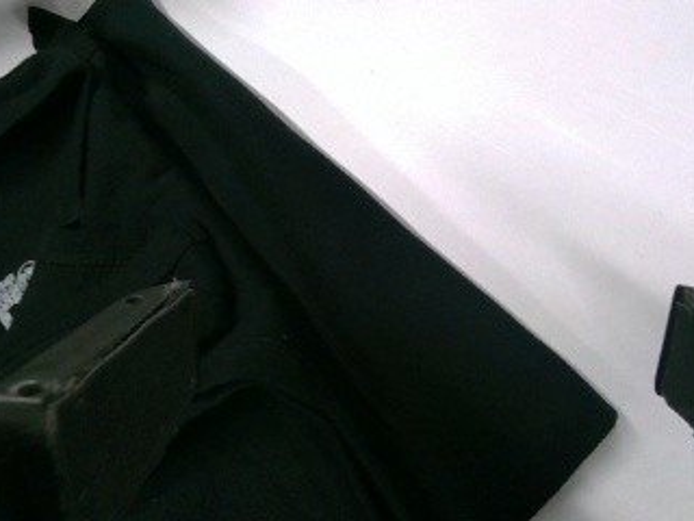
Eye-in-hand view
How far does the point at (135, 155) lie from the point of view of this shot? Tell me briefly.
Looks like 0.212 m.
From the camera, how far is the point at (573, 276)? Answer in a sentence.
The depth is 0.162 m.
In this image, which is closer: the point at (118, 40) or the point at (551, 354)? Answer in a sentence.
The point at (551, 354) is in front.
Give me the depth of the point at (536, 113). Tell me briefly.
Roughly 0.198 m from the viewpoint.
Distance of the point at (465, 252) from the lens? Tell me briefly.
Roughly 0.177 m.
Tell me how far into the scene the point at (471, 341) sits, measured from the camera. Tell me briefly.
Around 0.157 m.
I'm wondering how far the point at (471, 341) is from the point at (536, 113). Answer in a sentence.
It's about 0.108 m.
